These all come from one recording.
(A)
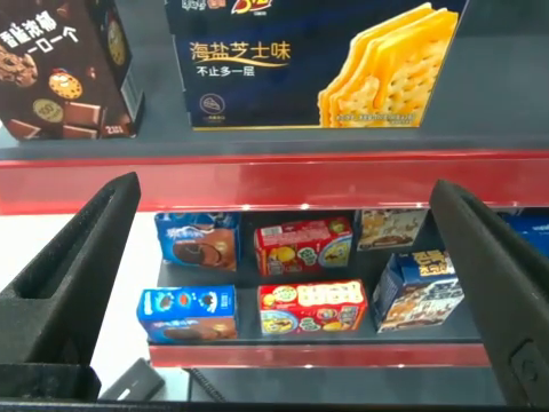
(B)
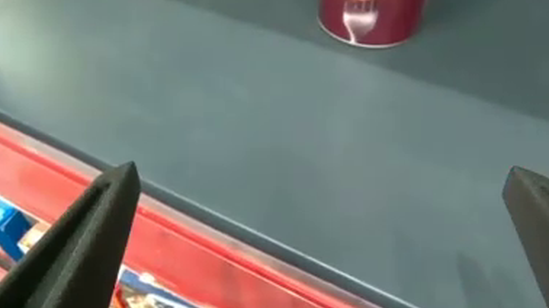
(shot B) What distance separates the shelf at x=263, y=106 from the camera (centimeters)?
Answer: approx. 28.2 centimetres
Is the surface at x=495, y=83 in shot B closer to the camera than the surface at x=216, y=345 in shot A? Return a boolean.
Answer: true
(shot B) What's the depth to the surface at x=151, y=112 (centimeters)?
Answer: approx. 27.5 centimetres
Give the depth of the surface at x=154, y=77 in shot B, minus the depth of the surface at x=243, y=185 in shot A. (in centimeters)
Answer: 4.1 centimetres
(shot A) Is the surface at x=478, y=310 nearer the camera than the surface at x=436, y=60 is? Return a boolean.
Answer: true
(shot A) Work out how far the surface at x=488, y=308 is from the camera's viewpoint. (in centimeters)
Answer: approx. 9.8 centimetres
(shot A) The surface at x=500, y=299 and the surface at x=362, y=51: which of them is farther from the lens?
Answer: the surface at x=362, y=51
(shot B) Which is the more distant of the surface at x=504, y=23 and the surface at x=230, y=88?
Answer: the surface at x=504, y=23
